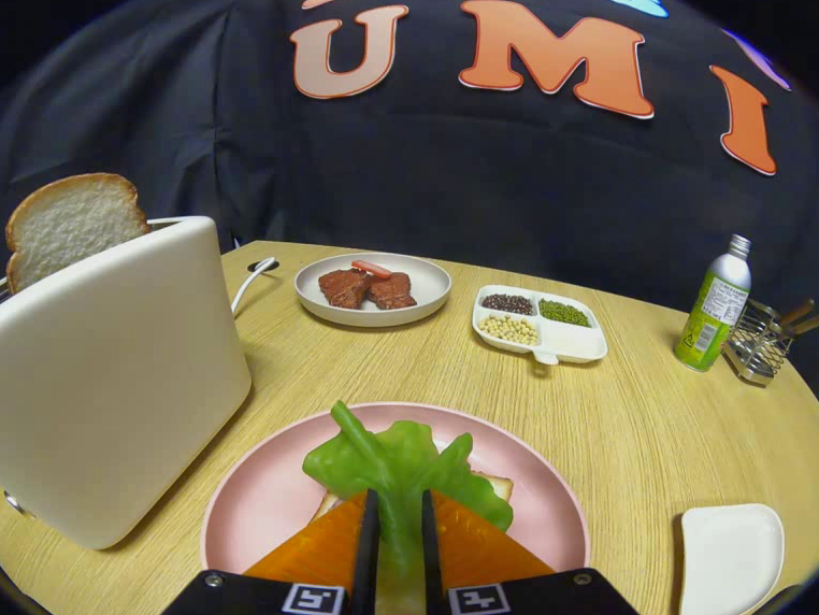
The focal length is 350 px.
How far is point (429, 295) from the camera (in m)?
0.489
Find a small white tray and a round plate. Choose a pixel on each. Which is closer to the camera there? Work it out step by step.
Small white tray: at (573, 344), depth ≈ 38.3 cm
Round plate: at (430, 282), depth ≈ 51.5 cm
Comparison: 38.3 < 51.5
Closer: small white tray
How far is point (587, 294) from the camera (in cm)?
56.6
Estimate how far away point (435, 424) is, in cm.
24.4
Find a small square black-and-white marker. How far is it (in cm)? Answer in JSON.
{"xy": [315, 599], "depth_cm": 6.0}
